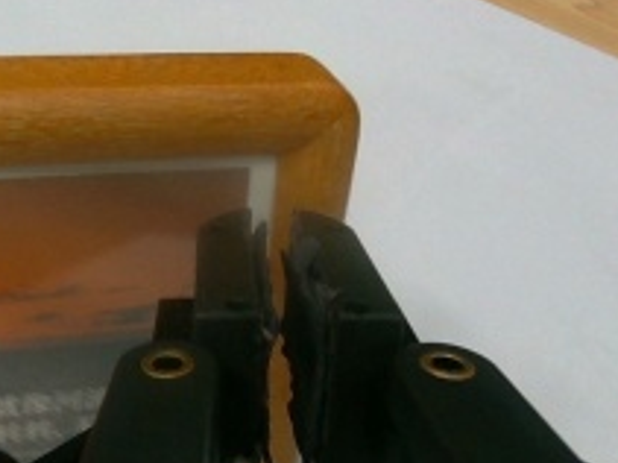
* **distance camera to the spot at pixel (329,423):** 80 millimeters
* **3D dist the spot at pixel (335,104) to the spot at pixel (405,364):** 44 millimeters
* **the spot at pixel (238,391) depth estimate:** 77 millimeters
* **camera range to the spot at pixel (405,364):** 74 millimeters
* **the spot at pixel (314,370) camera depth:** 81 millimeters
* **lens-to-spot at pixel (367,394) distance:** 80 millimeters
